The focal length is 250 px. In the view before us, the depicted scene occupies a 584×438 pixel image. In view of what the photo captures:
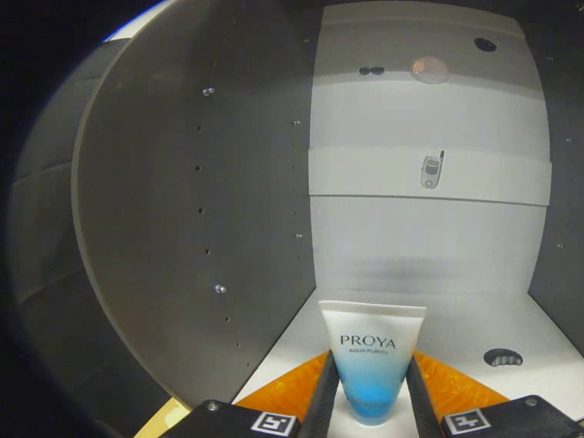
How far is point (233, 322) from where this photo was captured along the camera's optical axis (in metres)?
0.196

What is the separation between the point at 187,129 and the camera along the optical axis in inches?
6.17

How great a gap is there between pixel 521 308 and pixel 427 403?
0.867ft

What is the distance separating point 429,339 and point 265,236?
204 mm

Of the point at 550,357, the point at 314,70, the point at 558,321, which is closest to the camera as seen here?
the point at 550,357

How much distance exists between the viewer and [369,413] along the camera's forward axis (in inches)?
3.91

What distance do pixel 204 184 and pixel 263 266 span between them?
0.376 feet

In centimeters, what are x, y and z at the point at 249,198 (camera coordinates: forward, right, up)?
(23.1, -4.1, 2.2)

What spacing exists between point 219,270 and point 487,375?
0.244 metres

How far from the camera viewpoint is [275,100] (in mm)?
249

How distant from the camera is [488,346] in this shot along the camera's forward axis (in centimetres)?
14.6

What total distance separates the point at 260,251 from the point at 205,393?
164mm

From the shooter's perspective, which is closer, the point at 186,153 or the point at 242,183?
the point at 186,153

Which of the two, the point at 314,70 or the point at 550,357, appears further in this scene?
the point at 314,70

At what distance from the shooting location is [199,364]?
5.85 inches

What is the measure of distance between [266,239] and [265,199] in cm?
4.7

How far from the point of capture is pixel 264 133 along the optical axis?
243 millimetres

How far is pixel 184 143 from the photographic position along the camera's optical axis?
0.157 metres

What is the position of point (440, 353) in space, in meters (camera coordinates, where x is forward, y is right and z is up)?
(0.160, 0.123, -0.140)

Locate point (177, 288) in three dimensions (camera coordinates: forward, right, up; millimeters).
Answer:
(153, -84, -50)

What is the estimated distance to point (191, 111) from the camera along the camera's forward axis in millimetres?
155

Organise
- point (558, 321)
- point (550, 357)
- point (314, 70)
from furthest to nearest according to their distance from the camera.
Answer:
point (314, 70)
point (558, 321)
point (550, 357)

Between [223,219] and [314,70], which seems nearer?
[223,219]
